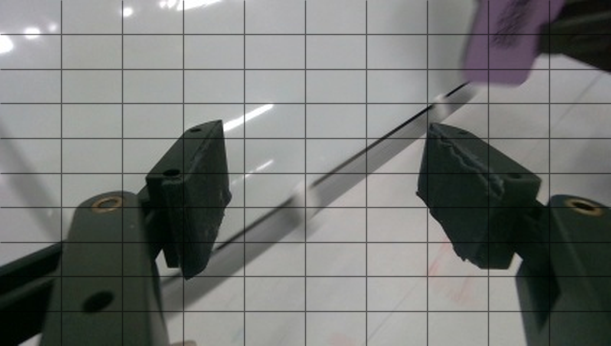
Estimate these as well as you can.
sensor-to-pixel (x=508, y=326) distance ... 7 in
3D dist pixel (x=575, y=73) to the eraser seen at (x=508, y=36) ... 11 in
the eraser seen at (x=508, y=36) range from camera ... 9 in
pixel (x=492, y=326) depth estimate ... 7 in
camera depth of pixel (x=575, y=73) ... 16 in
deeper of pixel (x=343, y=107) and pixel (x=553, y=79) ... pixel (x=553, y=79)
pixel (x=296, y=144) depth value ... 8 in
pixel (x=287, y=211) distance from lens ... 9 in
